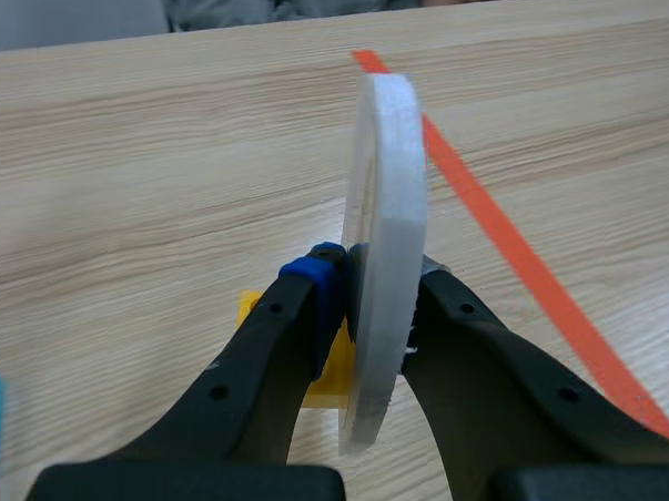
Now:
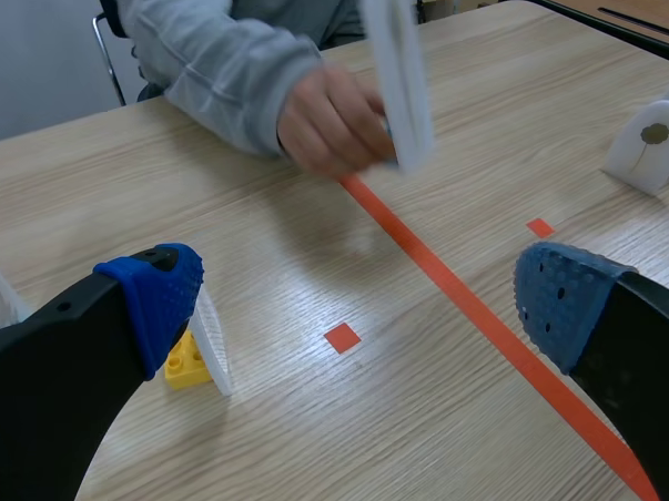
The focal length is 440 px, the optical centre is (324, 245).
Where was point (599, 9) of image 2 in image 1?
out of view
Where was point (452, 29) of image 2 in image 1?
[629, 5]
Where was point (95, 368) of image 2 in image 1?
on the gripper
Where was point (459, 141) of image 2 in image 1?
[657, 173]
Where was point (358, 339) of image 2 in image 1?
out of view
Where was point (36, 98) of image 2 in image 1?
[81, 21]
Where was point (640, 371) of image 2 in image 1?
on the gripper
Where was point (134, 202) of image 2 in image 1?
[141, 183]
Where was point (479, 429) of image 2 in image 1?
out of view
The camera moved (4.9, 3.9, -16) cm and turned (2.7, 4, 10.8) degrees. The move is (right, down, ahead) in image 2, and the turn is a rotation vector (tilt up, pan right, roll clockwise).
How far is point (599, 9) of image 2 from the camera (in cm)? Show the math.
Match in image 1: out of view, so can't triangulate
Depth ≈ 70.9 cm
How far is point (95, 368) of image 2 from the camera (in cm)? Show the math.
Match in image 1: it moves with the camera, so can't triangulate
Depth ≈ 8.1 cm
